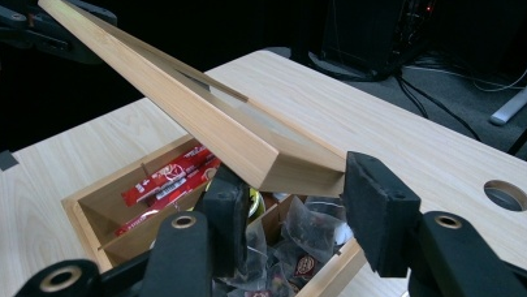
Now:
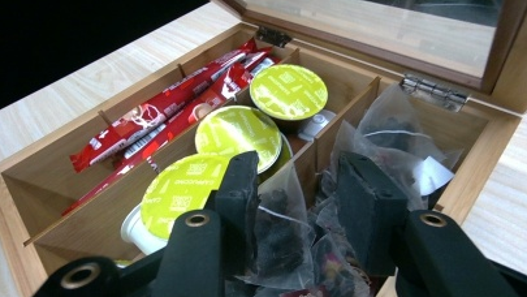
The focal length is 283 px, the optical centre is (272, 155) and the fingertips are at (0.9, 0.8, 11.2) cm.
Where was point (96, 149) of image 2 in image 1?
[141, 192]
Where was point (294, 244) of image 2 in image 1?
[258, 265]
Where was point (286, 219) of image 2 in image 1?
[254, 251]
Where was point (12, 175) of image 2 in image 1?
[82, 202]
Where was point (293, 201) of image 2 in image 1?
[260, 240]
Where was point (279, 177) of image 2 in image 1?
[253, 224]
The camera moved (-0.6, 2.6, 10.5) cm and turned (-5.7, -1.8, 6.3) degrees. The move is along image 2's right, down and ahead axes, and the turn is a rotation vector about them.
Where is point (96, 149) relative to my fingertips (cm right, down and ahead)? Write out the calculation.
Same point in image 1: (141, 192)
Lens distortion: small
Corrected for the turn = (141, 192) rotated by (5.7, 1.8, -6.3) degrees = (156, 177)
Shift in x = 156 - 96 = 60 px
Pixels from centre = 156 - 272 = -116 px
Depth = (focal length × move right - pixels from centre × move ahead) / shift = (283 × (-0.6) - (-116) × 10.5) / 60 = (-169.8 - (-1218)) / 60 = 1048.2 / 60 = 17.5 cm
Right of the camera = (x - centre x) × depth / focal length = (96 - 272) × 17.5 / 283 = -10.9 cm
Down from the camera = (y - centre y) × depth / focal length = (149 - 155) × 17.5 / 283 = -0.4 cm
Offset = (right, down, depth) - fingertips = (-10.9, -0.4, 17.5) - (0.9, 0.8, 11.2) = (-11.8, -1.2, 6.3) cm
Would the fingertips close on that exact spot? no
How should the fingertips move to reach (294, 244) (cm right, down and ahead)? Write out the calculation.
Same point in image 1: (258, 265)
Lens distortion: small, but the point shifts too little to triangulate reliably
Depth by eye ≈ 12.9 cm
Right of the camera = (x - centre x) × depth / focal length = (294 - 272) × 12.9 / 283 = 1.0 cm
Down from the camera = (y - centre y) × depth / focal length = (244 - 155) × 12.9 / 283 = 4.1 cm
Offset = (right, down, depth) - fingertips = (1.0, 4.1, 12.9) - (0.9, 0.8, 11.2) = (0.1, 3.3, 1.7) cm
Would the fingertips close on that exact spot? no
